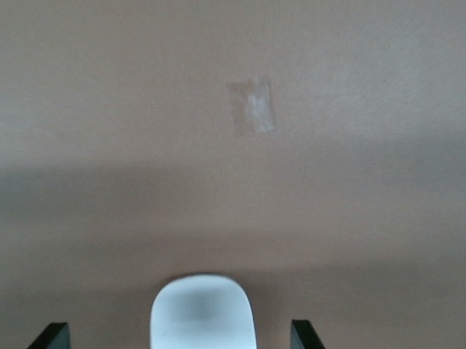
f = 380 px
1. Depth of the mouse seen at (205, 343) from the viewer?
Roughly 0.211 m.
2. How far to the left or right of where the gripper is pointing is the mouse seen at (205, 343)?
Best guess: 0.010 m to the right.
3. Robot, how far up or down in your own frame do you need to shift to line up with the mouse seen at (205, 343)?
Approximately 0.030 m down.
